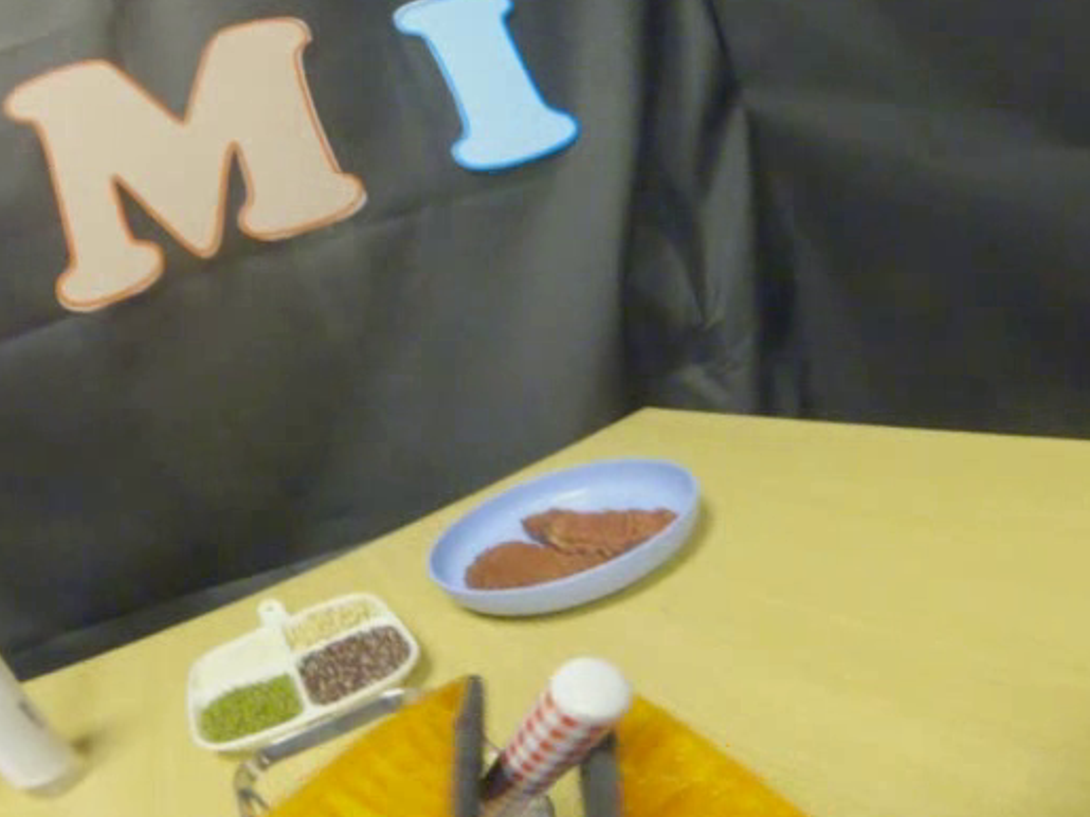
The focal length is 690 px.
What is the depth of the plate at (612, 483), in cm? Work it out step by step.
True span: about 20.1 cm
Edges: (437, 581), (698, 494)
Span in pixels = sqrt((698 - 437)^2 + (581 - 494)^2) = 275 px
Depth = focal length * true span / span in pixels = 690 * 20.1 / 275 = 50.4 cm
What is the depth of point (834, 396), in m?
1.080
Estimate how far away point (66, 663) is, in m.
0.628
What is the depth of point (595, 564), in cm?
43.9
